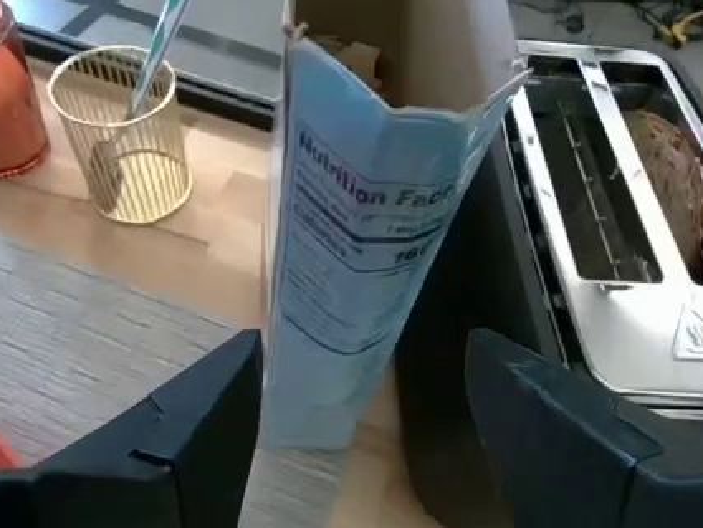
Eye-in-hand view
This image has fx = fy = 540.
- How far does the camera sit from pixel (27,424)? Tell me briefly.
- Around 31.6 cm.
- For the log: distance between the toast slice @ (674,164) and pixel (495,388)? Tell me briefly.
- Roughly 20.4 cm in a straight line.
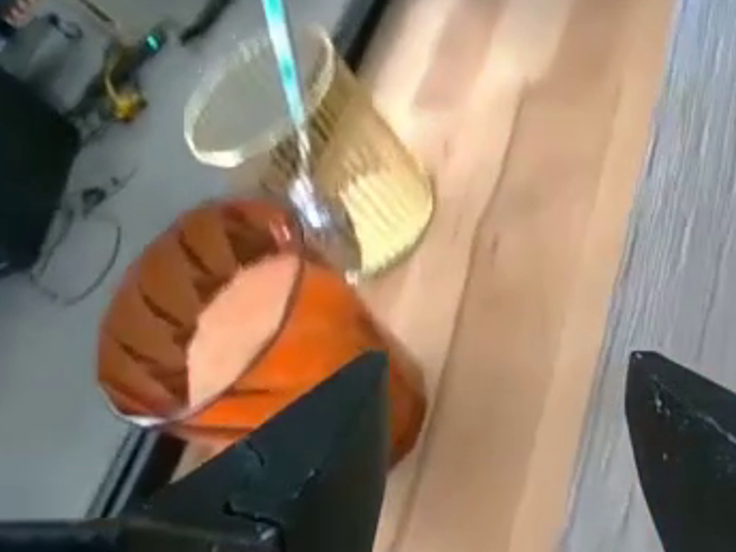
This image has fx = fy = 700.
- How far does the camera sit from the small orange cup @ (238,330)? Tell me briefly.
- Around 27.4 cm.
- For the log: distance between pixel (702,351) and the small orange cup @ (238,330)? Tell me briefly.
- Roughly 17.8 cm in a straight line.
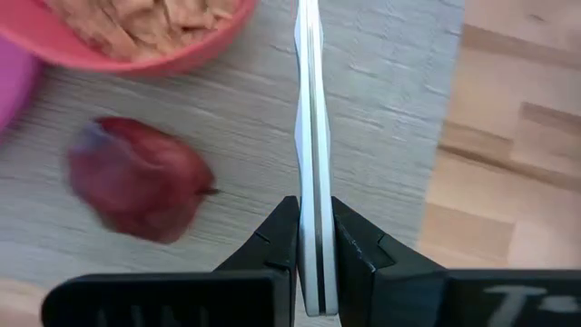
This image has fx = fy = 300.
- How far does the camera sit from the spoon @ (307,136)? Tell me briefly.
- Around 9.0 cm.
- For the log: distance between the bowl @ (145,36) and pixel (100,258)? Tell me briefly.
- Roughly 14.4 cm in a straight line.
